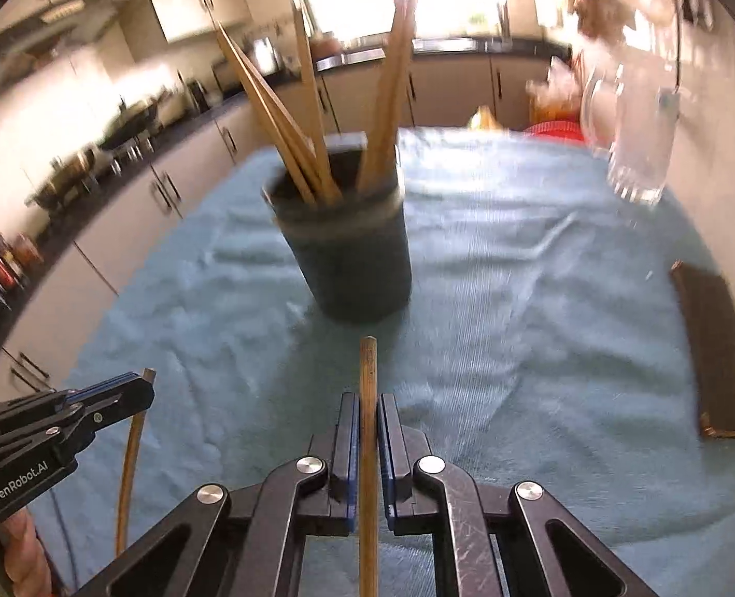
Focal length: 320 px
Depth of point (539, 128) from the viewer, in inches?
26.7 in

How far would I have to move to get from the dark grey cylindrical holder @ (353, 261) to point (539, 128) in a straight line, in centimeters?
81.9 cm

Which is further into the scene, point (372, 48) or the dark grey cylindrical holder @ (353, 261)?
point (372, 48)

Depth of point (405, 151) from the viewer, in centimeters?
40.7 cm

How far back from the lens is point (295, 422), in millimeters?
181 mm

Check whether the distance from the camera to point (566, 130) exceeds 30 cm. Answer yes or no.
yes

